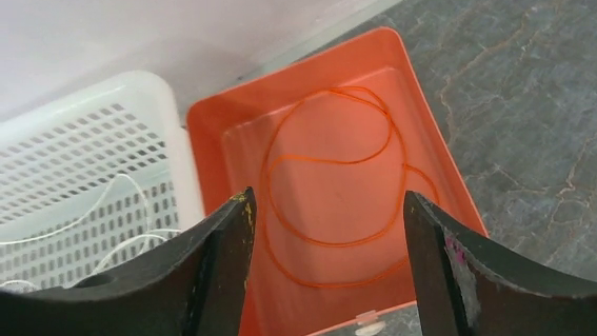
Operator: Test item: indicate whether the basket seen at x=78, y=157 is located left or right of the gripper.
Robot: I'd say left.
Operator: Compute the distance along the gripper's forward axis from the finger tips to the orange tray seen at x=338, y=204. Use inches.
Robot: Approx. 4.0 in.
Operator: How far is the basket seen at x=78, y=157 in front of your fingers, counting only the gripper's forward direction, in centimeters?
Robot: Looks like 13.8 cm.
